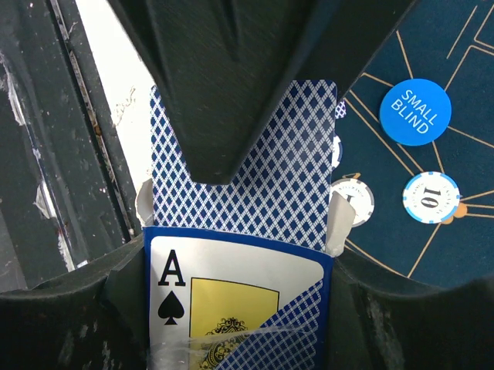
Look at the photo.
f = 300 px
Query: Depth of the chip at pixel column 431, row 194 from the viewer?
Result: 0.231 m
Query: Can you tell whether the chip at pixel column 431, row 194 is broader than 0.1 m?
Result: no
